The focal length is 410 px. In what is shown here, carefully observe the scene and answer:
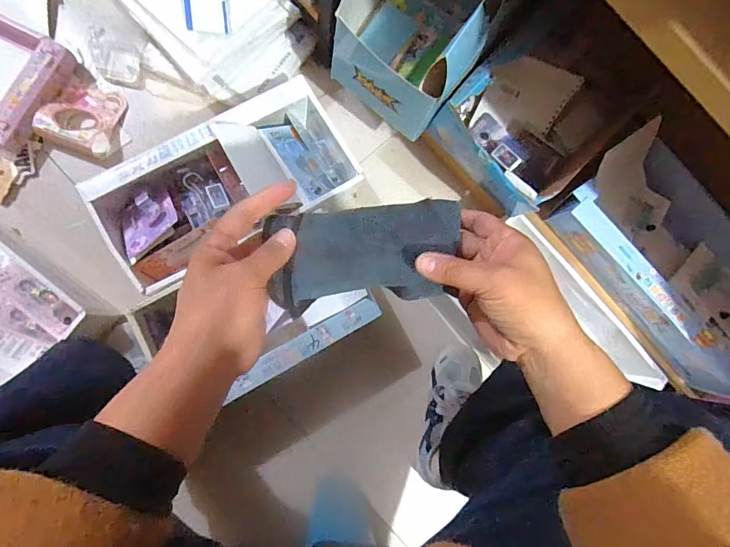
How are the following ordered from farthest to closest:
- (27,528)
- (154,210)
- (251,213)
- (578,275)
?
1. (578,275)
2. (154,210)
3. (251,213)
4. (27,528)

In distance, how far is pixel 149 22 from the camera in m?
0.63

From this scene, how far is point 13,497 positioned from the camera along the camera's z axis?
0.659ft

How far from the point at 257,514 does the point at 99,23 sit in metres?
0.90

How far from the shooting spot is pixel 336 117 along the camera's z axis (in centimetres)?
79.5

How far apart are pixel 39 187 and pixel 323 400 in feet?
2.02

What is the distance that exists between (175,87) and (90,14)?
0.20m

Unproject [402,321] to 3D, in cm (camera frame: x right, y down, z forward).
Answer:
(6.8, 8.9, 74.9)

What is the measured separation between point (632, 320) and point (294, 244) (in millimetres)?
628

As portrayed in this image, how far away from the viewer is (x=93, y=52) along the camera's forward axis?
73.0 cm

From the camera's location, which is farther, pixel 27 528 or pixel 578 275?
pixel 578 275

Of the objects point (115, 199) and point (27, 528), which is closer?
point (27, 528)

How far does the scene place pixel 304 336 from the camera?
1.985 ft

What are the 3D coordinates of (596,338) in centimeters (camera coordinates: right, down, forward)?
(41.4, 11.7, 73.8)

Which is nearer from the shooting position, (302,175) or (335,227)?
(335,227)

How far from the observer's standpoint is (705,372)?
62.3 cm

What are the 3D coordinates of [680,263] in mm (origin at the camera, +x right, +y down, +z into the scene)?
(518, -15, 682)

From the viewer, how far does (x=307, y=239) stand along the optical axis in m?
0.31

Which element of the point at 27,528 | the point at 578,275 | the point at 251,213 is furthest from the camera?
the point at 578,275

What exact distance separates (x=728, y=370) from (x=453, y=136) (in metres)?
0.53

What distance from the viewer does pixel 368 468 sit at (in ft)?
2.38

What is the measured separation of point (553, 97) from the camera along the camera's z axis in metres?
0.66

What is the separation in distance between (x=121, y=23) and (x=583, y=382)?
0.91 m
